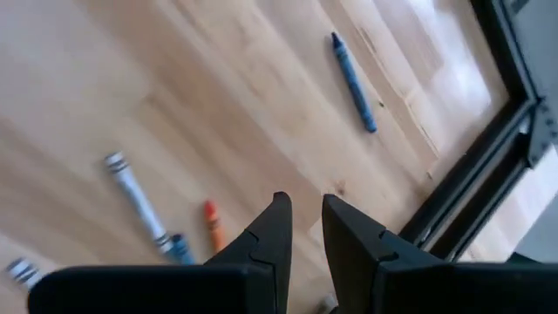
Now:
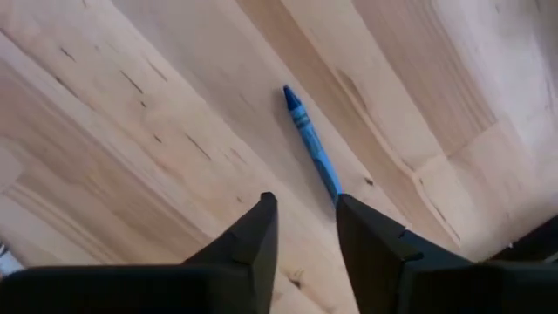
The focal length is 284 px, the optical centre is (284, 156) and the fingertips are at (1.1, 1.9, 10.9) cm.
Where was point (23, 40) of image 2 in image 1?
out of view
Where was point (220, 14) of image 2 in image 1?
out of view
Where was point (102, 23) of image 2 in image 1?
out of view
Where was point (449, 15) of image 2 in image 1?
out of view
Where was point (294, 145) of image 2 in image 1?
[336, 74]
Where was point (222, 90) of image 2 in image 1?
[294, 33]
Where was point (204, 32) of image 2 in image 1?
out of view
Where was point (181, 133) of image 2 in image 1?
[267, 64]
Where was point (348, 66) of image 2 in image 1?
[365, 21]
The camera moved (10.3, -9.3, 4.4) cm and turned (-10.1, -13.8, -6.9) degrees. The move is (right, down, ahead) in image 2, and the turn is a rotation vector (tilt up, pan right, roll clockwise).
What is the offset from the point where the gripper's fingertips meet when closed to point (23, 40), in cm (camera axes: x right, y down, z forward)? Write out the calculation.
In image 1: out of view, so can't triangulate
Depth ≈ 12.8 cm
Right of the camera ≈ -12.0 cm
Down from the camera ≈ -5.3 cm
From the fingertips = (right, down, depth) − fingertips = (-12.0, -5.3, 12.8) − (1.1, 1.9, 10.9) = (-13.1, -7.2, 1.9) cm
Between the fingers? no
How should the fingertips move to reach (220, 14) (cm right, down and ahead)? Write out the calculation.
In image 1: out of view, so can't triangulate
Depth ≈ 13.3 cm
Right of the camera = (x − centre x) × depth / focal length = (220 − 284) × 13.3 / 284 = -3.0 cm
Down from the camera = (y − centre y) × depth / focal length = (14 − 156) × 13.3 / 284 = -6.7 cm
From the fingertips = (right, down, depth) − fingertips = (-3.0, -6.7, 13.3) − (1.1, 1.9, 10.9) = (-4.1, -8.6, 2.4) cm
Between the fingers? no
